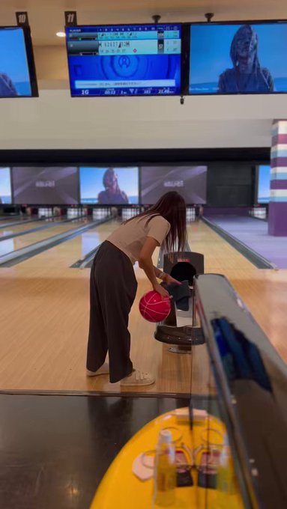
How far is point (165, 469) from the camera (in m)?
1.130
